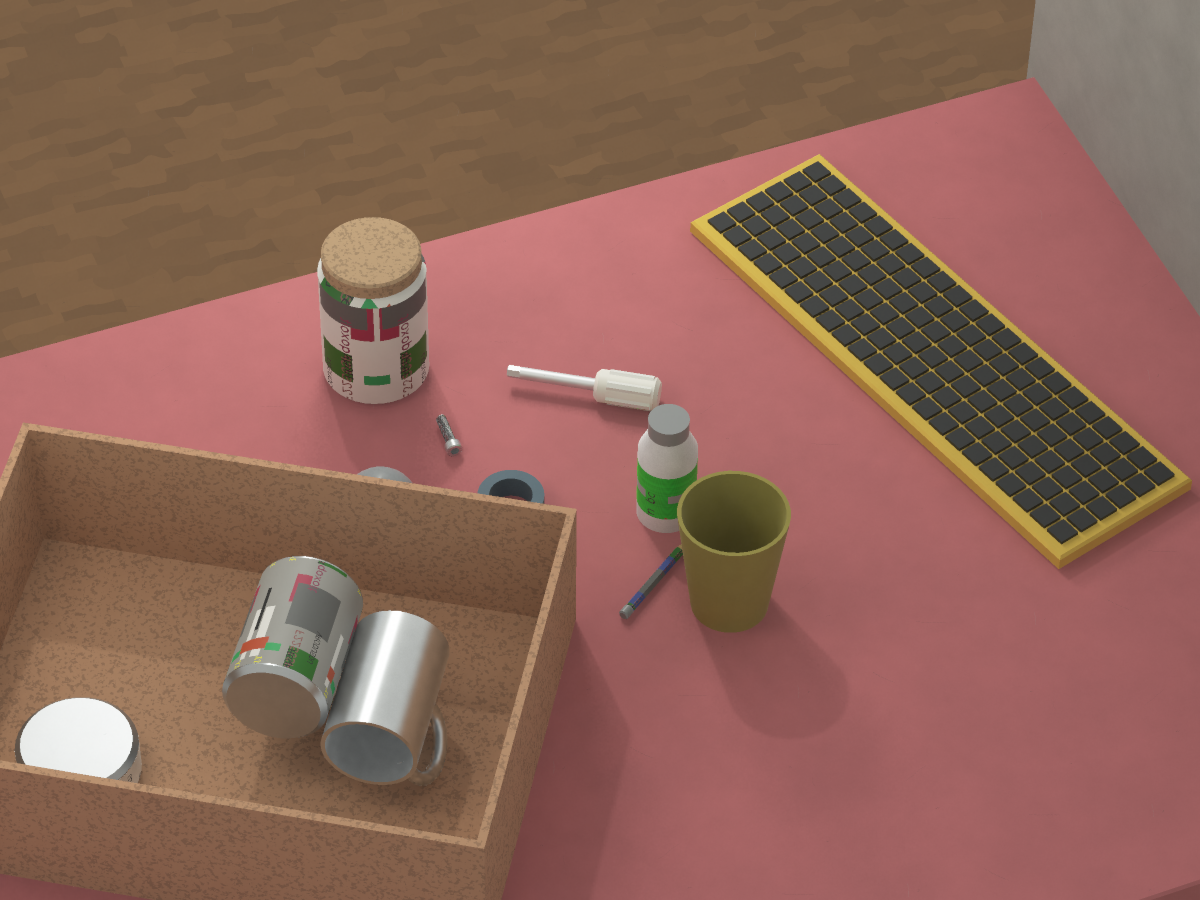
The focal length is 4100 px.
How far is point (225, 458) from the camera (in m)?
2.880
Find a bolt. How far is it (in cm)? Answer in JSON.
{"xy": [449, 437], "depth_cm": 304.5}
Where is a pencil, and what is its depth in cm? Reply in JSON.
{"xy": [651, 583], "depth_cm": 295.4}
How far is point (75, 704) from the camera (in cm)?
283.4
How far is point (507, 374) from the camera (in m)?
3.083
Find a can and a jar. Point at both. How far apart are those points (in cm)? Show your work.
Can: at (293, 647), depth ≈ 277.0 cm
Jar: at (373, 310), depth ≈ 299.8 cm
Gap in the image plane ≈ 23.9 cm
Depth gap = 299.8 - 277.0 = 22.8 cm
Straight-line distance = √(gap in the image plane² + depth gap²) = √(23.9² + 22.8²) = 33.0 cm
